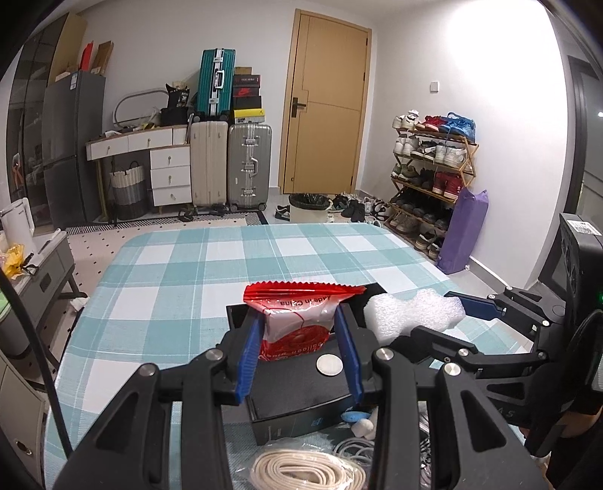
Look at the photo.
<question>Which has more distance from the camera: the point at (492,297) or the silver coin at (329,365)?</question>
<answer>the silver coin at (329,365)</answer>
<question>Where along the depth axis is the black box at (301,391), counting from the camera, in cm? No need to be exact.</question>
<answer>21 cm</answer>
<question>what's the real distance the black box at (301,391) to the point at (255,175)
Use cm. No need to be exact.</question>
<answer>178 cm</answer>
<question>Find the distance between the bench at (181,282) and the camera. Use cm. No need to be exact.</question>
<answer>34 cm</answer>
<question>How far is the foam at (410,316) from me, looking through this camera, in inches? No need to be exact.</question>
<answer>6 in</answer>
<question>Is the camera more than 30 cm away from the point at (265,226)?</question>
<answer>yes</answer>
